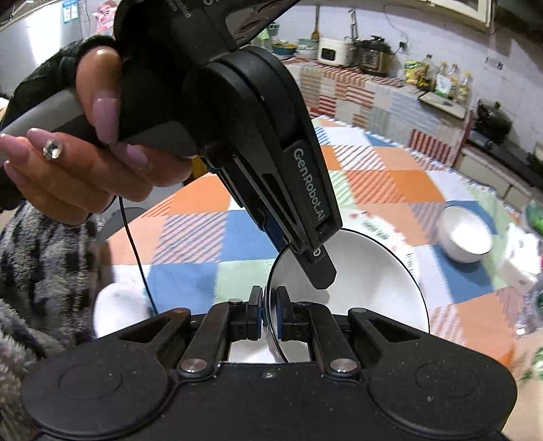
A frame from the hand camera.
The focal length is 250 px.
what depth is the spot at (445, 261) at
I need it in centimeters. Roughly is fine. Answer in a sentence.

In this image, the depth of the spot at (445, 261) is roughly 37 centimeters.

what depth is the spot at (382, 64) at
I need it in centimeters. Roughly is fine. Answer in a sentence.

In this image, the depth of the spot at (382, 64) is roughly 122 centimeters.

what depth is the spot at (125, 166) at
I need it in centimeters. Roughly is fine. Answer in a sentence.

In this image, the depth of the spot at (125, 166) is roughly 10 centimeters.

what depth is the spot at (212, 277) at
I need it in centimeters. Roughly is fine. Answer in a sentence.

In this image, the depth of the spot at (212, 277) is roughly 38 centimeters.

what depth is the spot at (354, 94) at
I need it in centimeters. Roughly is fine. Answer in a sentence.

In this image, the depth of the spot at (354, 94) is roughly 127 centimeters.

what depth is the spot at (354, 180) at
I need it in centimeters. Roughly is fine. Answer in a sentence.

In this image, the depth of the spot at (354, 180) is roughly 53 centimeters.

